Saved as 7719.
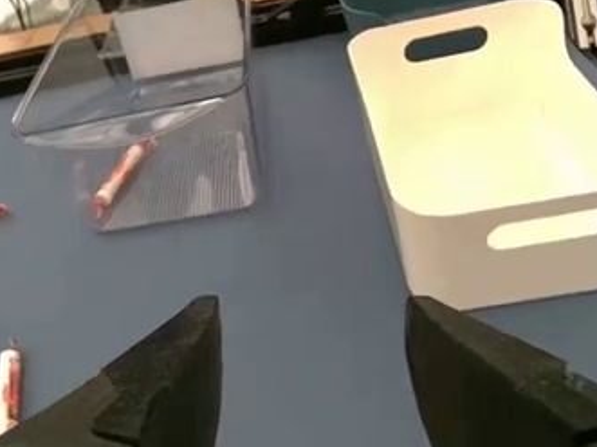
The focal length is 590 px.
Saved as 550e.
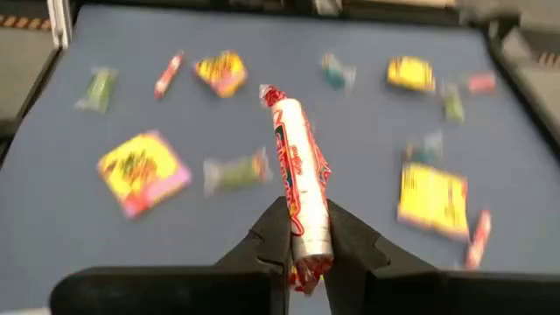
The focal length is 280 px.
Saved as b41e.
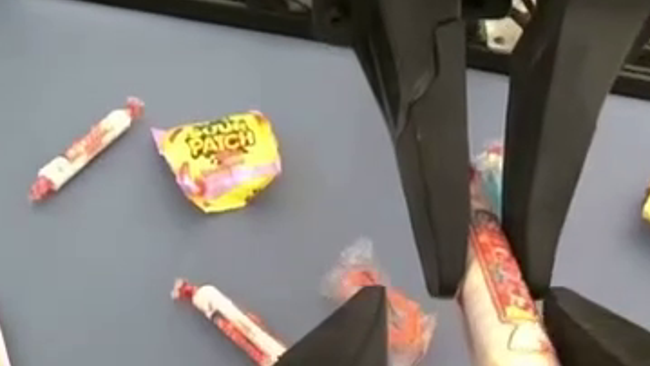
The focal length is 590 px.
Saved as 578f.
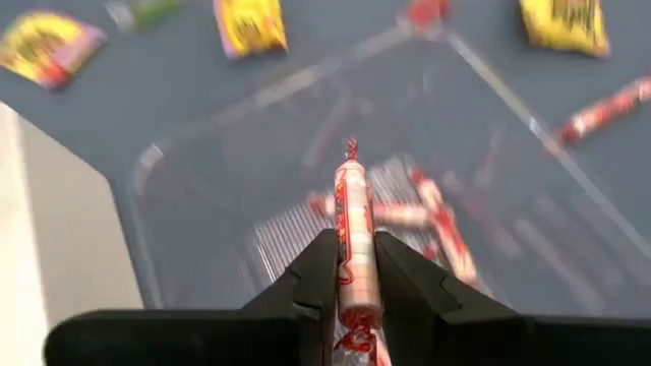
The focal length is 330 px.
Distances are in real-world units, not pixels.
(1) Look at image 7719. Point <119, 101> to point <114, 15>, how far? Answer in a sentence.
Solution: It comes to 78 millimeters.
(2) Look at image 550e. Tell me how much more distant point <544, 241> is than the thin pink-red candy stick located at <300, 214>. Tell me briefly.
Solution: By about 256 millimeters.
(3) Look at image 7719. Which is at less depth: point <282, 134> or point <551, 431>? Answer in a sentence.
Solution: That's point <551, 431>.
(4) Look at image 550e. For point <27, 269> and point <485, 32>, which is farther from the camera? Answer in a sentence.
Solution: It's point <485, 32>.
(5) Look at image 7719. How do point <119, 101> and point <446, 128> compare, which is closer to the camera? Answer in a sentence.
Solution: That's point <446, 128>.
